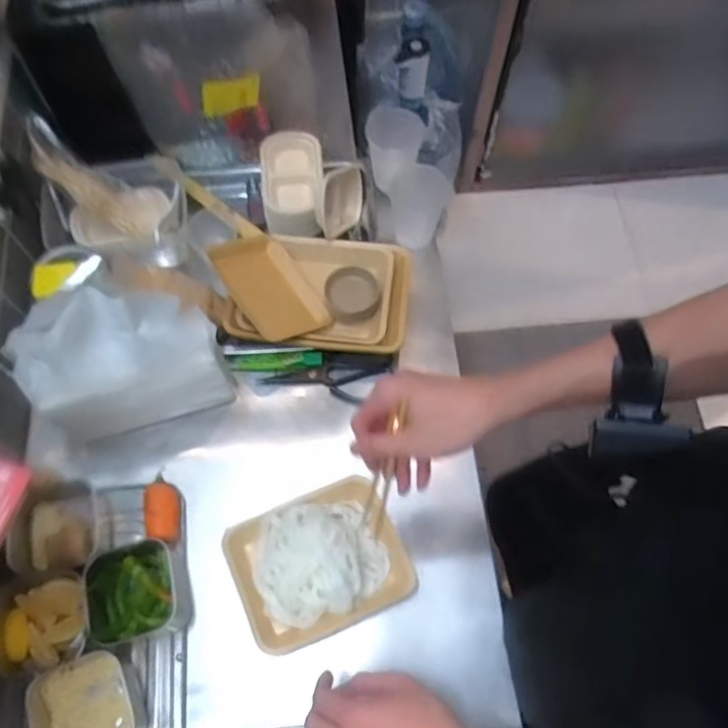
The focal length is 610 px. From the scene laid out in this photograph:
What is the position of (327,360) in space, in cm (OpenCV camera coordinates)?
(-5.3, -0.3, 86.9)

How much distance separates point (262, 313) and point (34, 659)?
20.19 inches

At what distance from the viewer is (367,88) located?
187.7 centimetres

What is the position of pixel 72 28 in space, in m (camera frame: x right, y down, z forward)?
(-0.381, -0.432, 0.835)

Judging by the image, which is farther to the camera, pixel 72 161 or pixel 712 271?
pixel 712 271

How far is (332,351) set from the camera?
0.844 meters

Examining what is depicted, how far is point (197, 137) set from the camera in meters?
1.002

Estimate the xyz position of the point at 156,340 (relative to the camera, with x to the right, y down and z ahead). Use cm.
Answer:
(-23.3, -2.5, 68.9)

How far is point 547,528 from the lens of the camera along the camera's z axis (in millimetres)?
766

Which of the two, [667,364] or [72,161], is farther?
[72,161]

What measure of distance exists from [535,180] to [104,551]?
6.003 feet

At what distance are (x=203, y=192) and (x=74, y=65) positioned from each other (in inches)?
9.25

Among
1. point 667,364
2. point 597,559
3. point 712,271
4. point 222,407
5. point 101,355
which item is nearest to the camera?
point 667,364

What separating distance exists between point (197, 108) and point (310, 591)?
2.318 feet

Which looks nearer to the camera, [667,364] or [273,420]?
[667,364]

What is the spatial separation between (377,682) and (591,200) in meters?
1.890

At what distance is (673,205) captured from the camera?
2022 millimetres

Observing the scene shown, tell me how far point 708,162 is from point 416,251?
1572 mm

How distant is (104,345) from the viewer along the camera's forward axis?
664mm

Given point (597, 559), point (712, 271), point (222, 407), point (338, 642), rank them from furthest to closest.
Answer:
1. point (712, 271)
2. point (222, 407)
3. point (338, 642)
4. point (597, 559)

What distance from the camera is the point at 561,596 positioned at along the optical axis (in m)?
0.632

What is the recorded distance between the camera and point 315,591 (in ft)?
2.313

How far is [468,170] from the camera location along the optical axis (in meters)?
2.022
